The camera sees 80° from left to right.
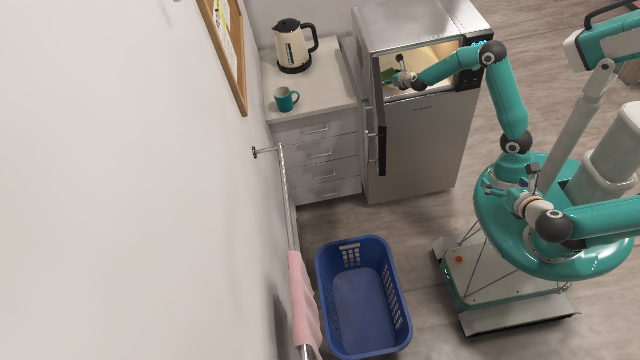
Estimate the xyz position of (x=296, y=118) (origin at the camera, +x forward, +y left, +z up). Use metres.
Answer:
(1.766, 0.109, 0.285)

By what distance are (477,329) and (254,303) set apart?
4.290 ft

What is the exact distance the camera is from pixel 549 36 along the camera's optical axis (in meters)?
3.185

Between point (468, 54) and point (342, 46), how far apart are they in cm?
88.1

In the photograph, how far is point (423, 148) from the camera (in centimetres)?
201.5

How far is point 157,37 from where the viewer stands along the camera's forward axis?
596 mm

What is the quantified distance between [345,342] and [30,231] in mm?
1876

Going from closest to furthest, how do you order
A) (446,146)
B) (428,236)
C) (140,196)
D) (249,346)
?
1. (140,196)
2. (249,346)
3. (446,146)
4. (428,236)

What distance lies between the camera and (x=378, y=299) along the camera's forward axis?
2047mm

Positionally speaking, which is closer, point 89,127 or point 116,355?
point 116,355

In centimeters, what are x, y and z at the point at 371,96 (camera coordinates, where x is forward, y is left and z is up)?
(167.2, -22.6, 36.6)

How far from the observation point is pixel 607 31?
841 mm

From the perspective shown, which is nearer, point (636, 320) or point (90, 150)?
point (90, 150)

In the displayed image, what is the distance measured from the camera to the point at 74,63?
362mm

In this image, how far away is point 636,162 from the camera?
1.156 m

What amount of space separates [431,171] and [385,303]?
78.1cm

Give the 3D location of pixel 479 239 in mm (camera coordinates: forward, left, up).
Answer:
(2019, -845, -315)

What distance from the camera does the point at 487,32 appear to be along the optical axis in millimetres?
1477

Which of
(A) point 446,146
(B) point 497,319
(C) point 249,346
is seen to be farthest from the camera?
(A) point 446,146

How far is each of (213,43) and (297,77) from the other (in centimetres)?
94.8

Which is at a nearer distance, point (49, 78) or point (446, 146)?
point (49, 78)

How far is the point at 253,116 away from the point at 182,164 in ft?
2.871

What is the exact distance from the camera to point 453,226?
7.392 feet
